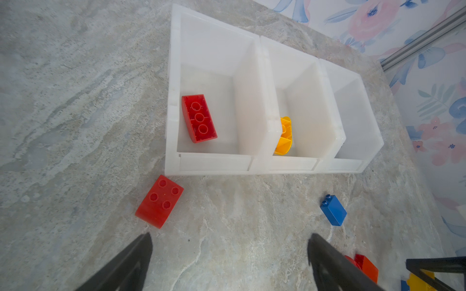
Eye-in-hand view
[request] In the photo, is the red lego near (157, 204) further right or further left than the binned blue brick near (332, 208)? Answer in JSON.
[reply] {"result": "left"}
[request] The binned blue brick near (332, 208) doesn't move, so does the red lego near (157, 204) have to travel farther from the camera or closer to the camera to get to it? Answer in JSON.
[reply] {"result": "farther"}
